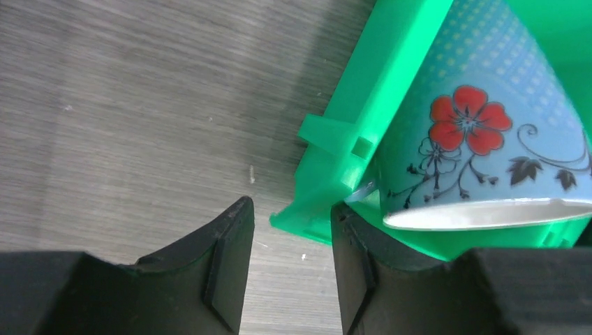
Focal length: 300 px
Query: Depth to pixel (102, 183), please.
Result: 166mm
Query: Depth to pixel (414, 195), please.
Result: 114mm
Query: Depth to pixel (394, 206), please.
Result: 122mm
